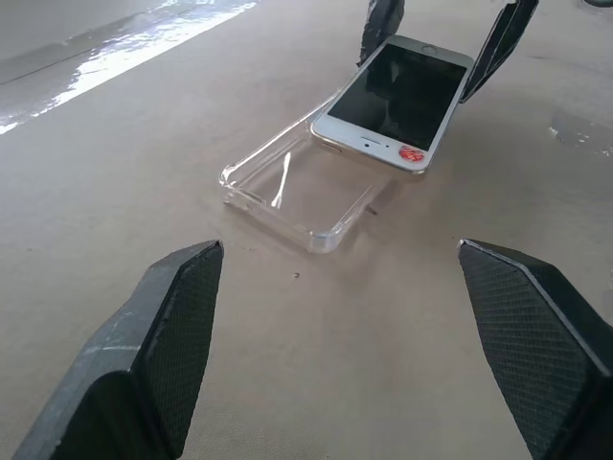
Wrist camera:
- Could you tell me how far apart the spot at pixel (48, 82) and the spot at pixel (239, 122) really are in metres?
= 0.112
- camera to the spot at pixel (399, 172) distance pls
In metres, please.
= 0.162
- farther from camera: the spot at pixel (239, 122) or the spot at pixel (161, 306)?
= spot at pixel (239, 122)
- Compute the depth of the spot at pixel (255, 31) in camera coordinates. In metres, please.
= 0.290
